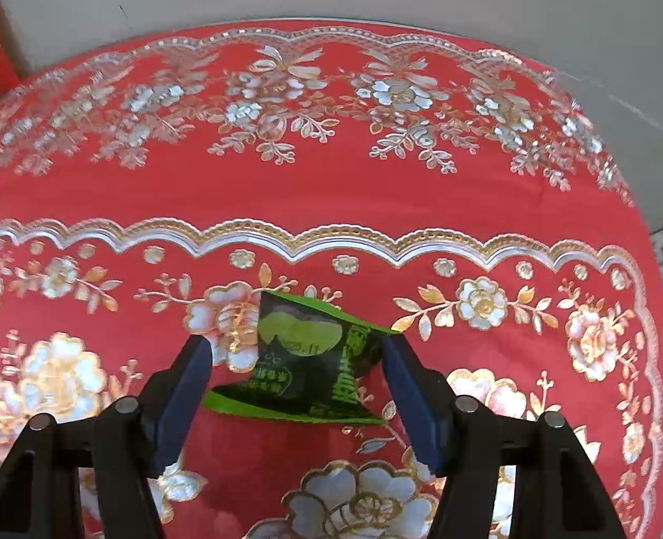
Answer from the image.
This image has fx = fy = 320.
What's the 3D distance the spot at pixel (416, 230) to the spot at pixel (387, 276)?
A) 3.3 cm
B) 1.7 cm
A
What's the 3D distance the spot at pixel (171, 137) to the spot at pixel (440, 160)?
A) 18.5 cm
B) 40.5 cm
A
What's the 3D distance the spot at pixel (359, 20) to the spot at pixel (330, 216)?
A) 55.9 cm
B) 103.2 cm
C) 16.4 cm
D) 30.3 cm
D
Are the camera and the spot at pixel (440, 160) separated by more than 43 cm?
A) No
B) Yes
A
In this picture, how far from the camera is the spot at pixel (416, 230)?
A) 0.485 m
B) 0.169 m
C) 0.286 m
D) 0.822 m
B
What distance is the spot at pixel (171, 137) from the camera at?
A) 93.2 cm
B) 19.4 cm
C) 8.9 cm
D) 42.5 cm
B
